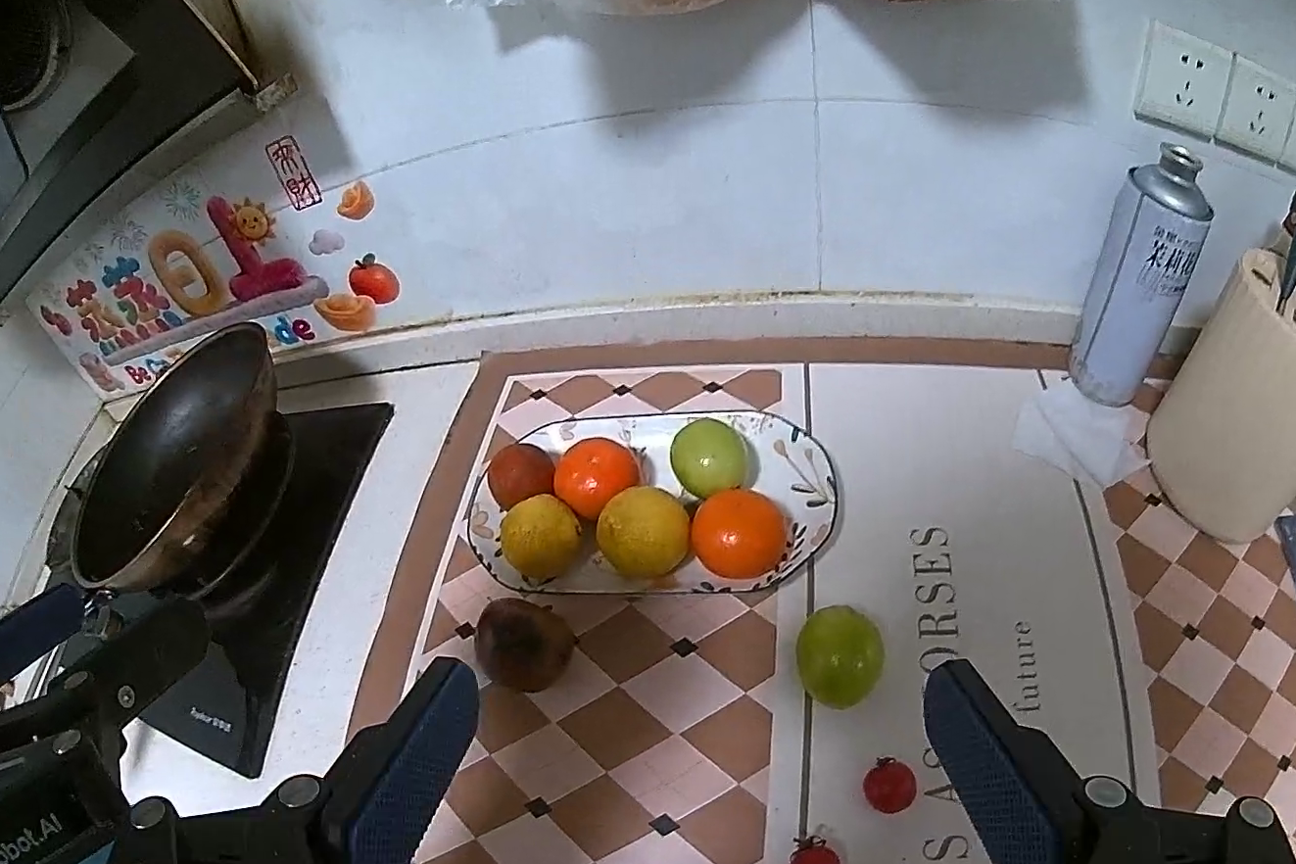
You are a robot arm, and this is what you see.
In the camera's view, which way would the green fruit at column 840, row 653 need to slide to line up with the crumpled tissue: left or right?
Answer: right
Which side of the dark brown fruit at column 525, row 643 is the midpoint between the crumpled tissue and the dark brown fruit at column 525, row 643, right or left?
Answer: right
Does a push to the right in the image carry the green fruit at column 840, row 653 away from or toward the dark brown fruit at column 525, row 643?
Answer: away from
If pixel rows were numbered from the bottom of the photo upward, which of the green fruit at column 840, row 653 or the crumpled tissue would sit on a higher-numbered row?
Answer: the crumpled tissue
